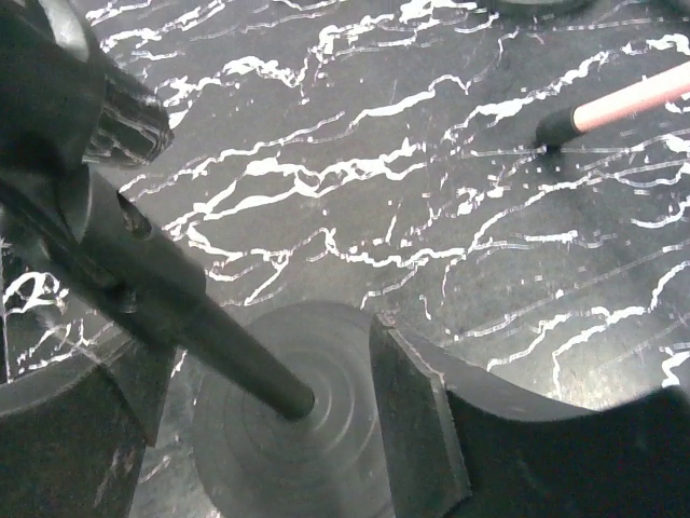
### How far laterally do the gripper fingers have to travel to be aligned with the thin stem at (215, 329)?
1.5 centimeters to the left

